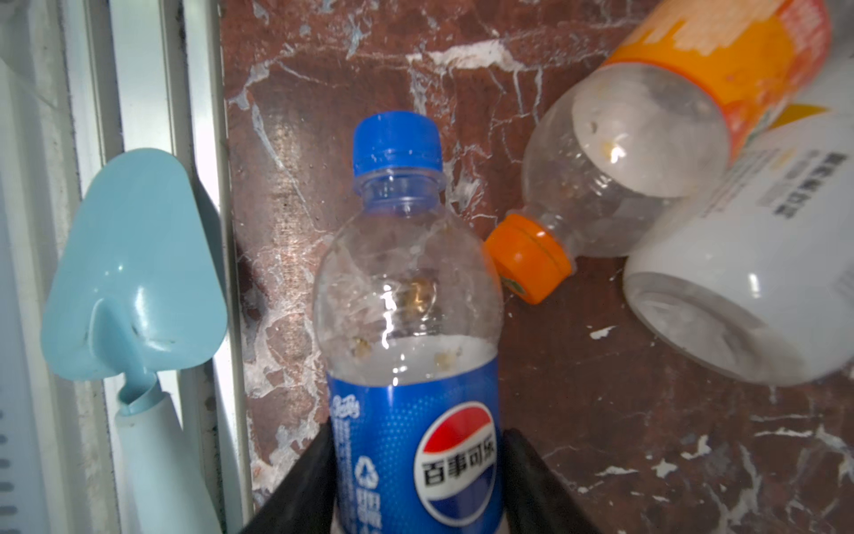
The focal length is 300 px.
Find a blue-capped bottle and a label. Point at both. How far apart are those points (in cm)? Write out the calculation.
Blue-capped bottle: pixel (437, 453), depth ≈ 6.9 cm
Label: pixel (416, 434), depth ≈ 6.8 cm
Offset across the image ≈ 0.6 cm
Depth offset = 6.9 − 6.8 = 0.1 cm
Straight-line distance = √(offset across the image² + depth offset²) = √(0.6² + 0.1²) = 0.6 cm
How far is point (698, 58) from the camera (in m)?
0.088
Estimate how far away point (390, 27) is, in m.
0.135
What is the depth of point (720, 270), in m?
0.096
